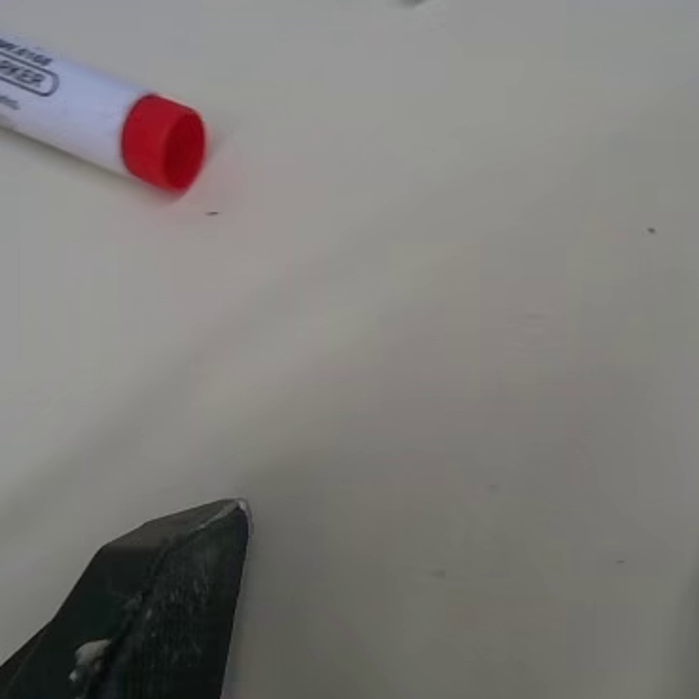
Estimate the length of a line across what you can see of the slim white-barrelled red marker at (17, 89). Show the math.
Actual span ≈ 1.4 cm
Edge pixels: (4, 124), (35, 46)
Span in the image = √((35 − 4)² + (124 − 46)²) = 84 px
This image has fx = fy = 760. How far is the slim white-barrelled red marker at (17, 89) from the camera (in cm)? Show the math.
Distance from the camera = focal length × actual span ÷ span in the image = 760 × 1.4 ÷ 84 = 12.7 cm
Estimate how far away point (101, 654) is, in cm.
6.4
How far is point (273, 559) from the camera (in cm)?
10.8
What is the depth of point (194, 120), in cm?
12.2
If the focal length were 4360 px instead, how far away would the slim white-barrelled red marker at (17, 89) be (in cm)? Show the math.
Distance from the camera = focal length × actual span ÷ span in the image = 4360 × 1.4 ÷ 84 = 72.7 cm
